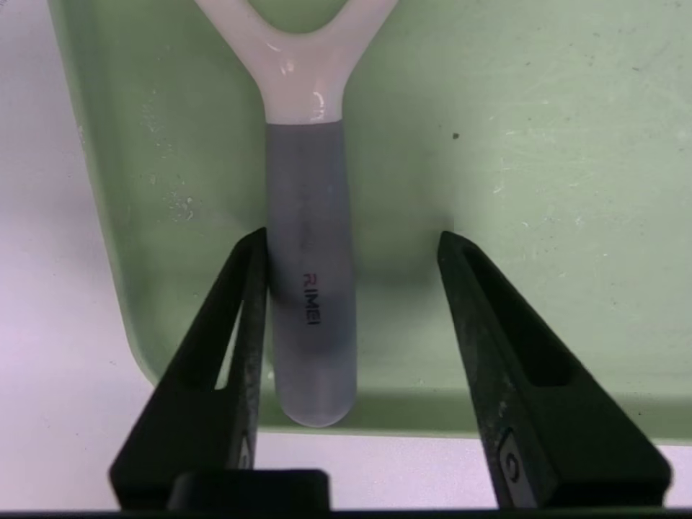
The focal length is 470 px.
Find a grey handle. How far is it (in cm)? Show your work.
Pixel: (311, 253)
Edges: (271, 276), (354, 272)
Span in pixels = √((354 - 271)² + (276 - 272)²) = 83 px
Actual span ≈ 2.2 cm
Distance from the camera = focal length · actual span / span in pixels = 470 · 2.2 / 83 = 12.5 cm
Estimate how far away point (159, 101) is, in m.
0.114
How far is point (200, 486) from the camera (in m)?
0.064
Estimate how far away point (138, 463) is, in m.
0.072
